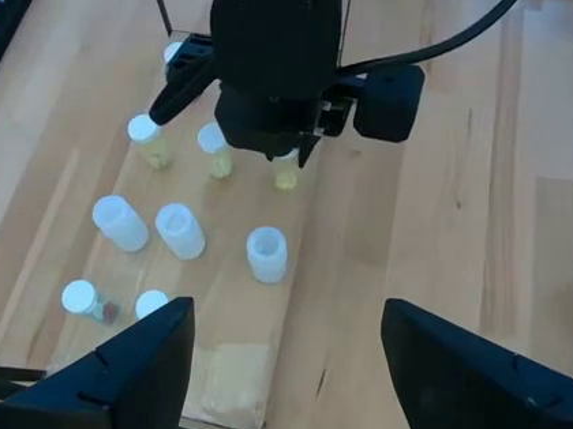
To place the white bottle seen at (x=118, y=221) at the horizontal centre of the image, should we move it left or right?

Right.

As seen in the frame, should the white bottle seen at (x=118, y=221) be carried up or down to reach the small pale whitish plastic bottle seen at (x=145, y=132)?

Up.

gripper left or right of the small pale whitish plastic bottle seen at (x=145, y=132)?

Right.

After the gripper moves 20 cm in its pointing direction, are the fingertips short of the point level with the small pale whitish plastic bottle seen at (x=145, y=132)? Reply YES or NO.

YES.

